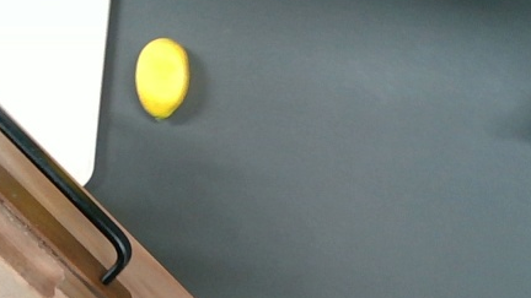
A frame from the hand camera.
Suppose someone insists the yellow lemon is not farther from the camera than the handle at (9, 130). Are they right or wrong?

wrong

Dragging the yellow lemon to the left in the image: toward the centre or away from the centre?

away from the centre

